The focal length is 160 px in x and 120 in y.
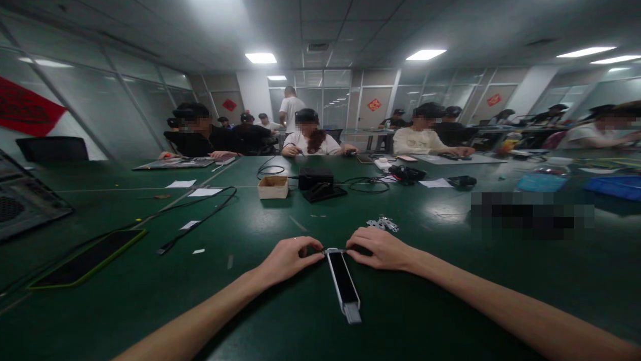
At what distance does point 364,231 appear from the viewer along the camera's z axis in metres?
0.339

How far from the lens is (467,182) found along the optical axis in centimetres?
69.6

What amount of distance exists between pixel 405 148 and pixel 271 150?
232.0 cm

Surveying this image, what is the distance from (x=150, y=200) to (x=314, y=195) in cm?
59.8

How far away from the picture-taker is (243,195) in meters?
0.599

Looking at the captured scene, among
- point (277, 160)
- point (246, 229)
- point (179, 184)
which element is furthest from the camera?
point (277, 160)

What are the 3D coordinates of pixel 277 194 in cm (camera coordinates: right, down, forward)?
(-15.5, 6.8, 56.6)

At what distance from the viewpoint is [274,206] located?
1.765 feet

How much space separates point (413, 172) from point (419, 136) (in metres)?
0.949

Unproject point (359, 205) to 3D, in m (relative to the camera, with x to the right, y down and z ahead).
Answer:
(0.130, 0.111, 0.550)

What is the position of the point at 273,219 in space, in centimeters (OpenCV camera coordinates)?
(-14.0, 15.4, 46.1)

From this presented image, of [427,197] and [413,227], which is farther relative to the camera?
[427,197]

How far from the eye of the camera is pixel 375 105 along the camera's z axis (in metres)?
5.303

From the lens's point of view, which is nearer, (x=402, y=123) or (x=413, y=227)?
(x=413, y=227)

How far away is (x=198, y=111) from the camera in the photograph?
3.813 feet

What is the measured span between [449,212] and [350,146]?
33.87 inches

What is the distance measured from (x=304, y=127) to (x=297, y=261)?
49.32 inches

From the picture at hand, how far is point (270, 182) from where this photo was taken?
0.666 meters

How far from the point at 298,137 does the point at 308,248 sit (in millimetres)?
1264

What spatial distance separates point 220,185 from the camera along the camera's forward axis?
0.687 meters

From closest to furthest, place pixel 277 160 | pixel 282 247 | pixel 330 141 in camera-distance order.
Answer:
pixel 282 247, pixel 277 160, pixel 330 141

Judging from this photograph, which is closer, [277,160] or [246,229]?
[246,229]

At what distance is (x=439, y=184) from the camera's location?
71.6cm
